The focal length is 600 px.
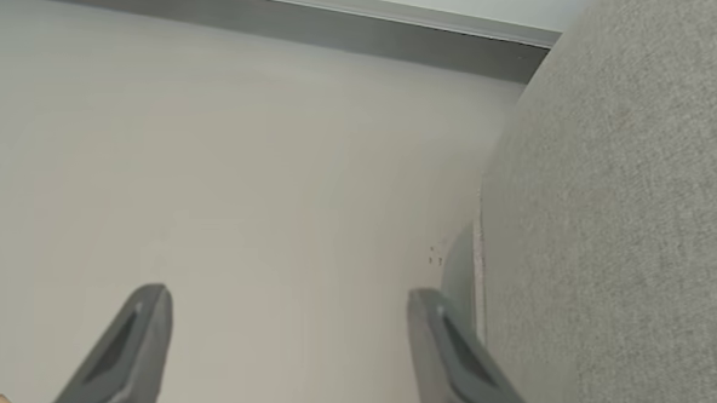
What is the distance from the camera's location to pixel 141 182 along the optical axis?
0.578m

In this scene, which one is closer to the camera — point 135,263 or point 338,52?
point 135,263

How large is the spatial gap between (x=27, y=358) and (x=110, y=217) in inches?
6.22

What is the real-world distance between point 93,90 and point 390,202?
349 mm

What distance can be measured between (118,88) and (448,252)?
399 mm

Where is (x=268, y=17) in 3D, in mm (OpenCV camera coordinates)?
(-116, -231, 790)

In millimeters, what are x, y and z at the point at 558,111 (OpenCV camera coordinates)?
(104, -46, 347)

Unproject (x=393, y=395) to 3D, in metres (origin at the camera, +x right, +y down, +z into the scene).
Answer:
(0.029, 0.154, 0.474)

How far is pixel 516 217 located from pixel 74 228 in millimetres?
389

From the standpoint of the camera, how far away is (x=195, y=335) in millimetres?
477

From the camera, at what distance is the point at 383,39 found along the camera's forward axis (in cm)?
79.4

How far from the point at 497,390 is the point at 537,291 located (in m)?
0.235

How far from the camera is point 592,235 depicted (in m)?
0.273

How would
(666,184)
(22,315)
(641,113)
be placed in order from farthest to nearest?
(22,315) > (641,113) > (666,184)

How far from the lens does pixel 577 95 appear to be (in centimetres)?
33.4

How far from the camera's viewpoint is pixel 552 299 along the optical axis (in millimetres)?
290

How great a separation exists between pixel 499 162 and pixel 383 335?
175 mm

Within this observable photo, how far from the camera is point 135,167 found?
1.934 feet

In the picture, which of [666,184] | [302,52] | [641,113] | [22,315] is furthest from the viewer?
[302,52]

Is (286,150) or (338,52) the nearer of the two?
(286,150)

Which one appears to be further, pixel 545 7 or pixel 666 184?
pixel 545 7

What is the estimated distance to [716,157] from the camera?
0.230 m

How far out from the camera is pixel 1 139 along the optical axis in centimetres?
58.4
